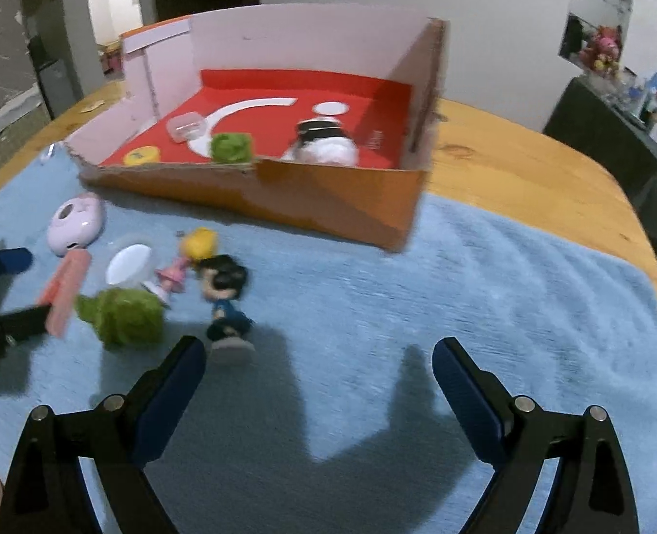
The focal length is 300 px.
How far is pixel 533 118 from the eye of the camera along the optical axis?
88.0 centimetres

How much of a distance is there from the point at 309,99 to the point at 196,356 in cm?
27.3

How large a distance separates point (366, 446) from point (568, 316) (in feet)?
0.451

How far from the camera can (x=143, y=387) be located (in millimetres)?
71

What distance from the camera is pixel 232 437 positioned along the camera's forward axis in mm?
102

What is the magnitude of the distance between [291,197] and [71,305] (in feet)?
0.471

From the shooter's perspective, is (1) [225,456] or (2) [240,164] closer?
(1) [225,456]

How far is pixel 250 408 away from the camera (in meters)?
0.110

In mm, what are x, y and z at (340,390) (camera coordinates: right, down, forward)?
(5, 51, 117)

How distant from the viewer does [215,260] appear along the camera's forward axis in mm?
140

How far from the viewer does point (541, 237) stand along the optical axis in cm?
17.2

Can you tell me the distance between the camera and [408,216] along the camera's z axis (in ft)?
0.450

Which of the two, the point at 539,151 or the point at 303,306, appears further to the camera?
the point at 539,151

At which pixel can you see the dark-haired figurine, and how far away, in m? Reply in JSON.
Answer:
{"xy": [225, 297], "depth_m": 0.134}

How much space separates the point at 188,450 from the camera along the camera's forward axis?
0.096m

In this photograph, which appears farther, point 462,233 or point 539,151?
point 539,151

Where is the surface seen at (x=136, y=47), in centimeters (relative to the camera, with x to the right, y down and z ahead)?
(-18.1, -20.9, 18.4)

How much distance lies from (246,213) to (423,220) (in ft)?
0.346
